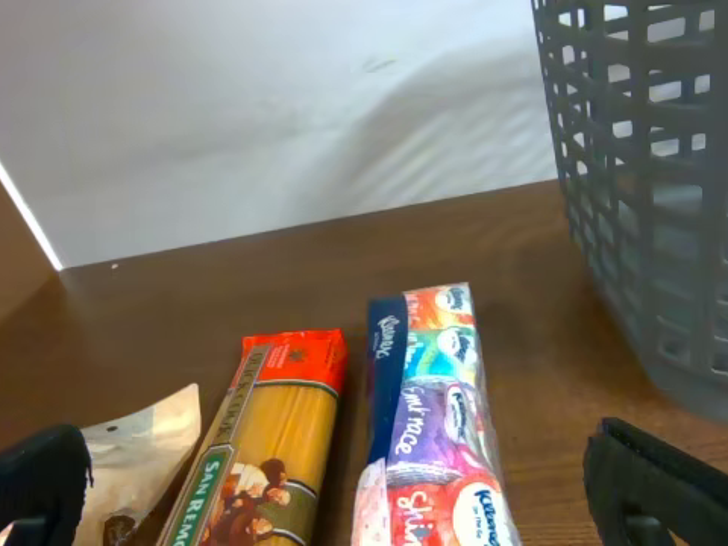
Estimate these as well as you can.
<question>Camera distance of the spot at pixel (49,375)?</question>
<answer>Approximately 18.7 in.</answer>
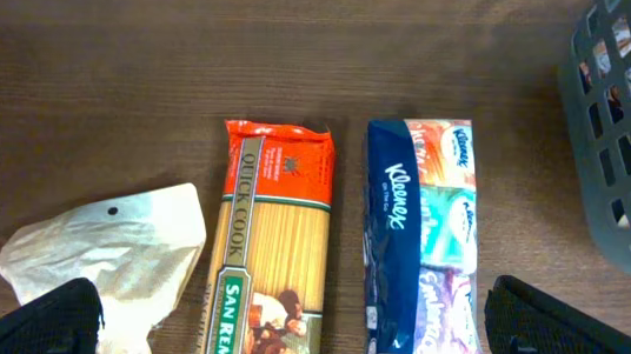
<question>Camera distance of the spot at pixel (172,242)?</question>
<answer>Approximately 11.4 in.</answer>
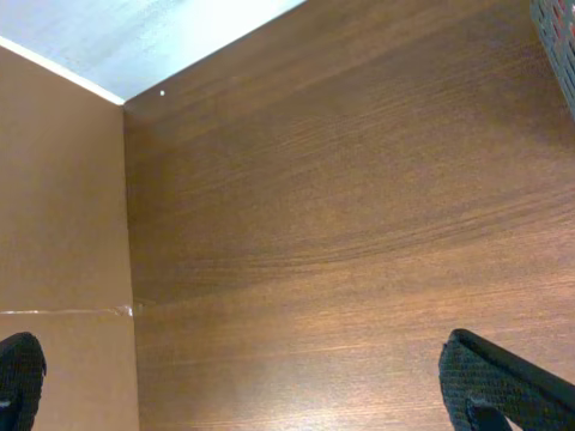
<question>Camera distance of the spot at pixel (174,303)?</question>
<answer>Approximately 24.9 in.</answer>
